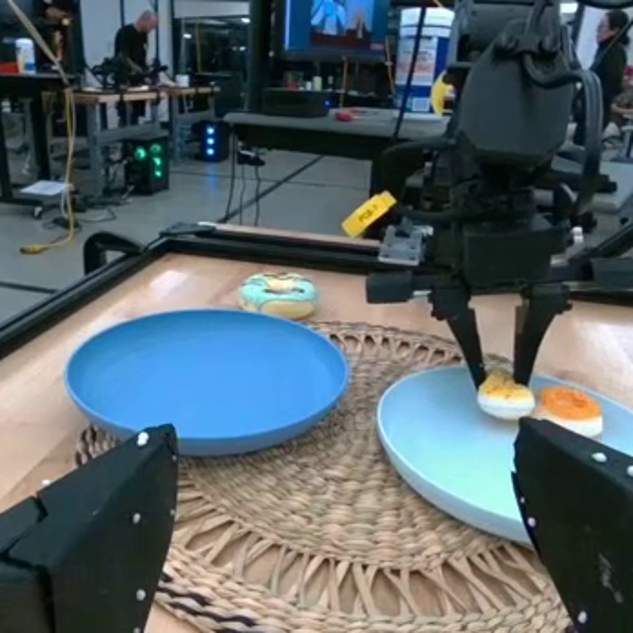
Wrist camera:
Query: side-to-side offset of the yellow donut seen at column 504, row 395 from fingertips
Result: Right by 13.7 centimetres
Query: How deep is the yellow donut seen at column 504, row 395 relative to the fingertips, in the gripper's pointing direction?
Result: Around 26.7 centimetres
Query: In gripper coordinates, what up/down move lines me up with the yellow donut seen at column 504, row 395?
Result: Down by 12.1 centimetres
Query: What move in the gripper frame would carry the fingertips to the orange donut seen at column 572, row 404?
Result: Right by 18.3 centimetres, down by 12.6 centimetres, forward by 26.3 centimetres
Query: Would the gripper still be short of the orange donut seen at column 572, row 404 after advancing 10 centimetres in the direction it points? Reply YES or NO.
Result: YES
